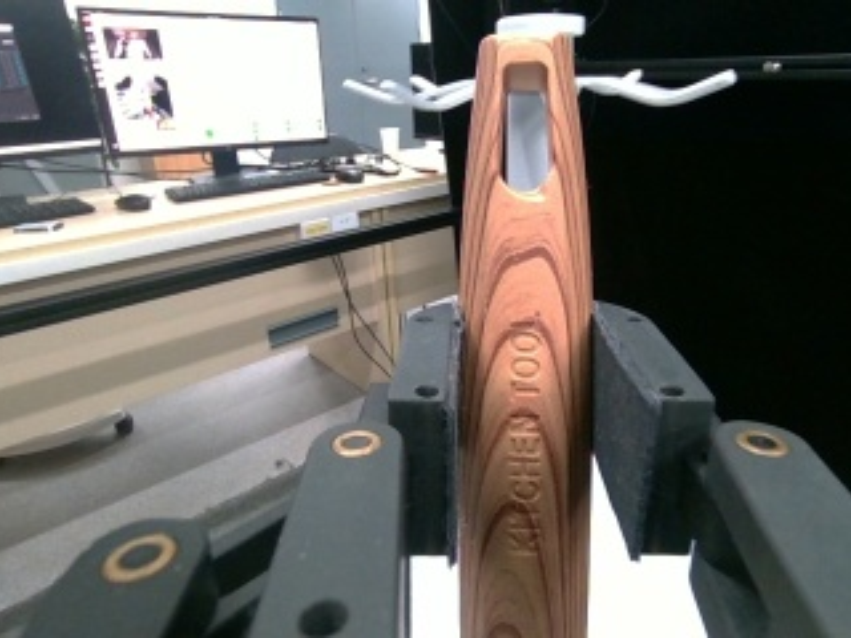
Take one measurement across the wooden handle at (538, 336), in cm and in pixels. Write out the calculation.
Real size ≈ 2.0 cm
Opposite edges: (466, 336), (589, 336)
Apparent size = 589 - 466 = 123 px
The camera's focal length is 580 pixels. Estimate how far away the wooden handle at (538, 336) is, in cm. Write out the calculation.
Distance from the camera = focal length × real size / apparent size = 580 × 2.0 / 123 = 9.4 cm
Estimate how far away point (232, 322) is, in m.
1.468
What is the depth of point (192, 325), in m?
1.405
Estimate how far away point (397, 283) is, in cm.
176.4
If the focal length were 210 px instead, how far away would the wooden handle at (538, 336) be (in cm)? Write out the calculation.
Distance from the camera = focal length × real size / apparent size = 210 × 2.0 / 123 = 3.4 cm
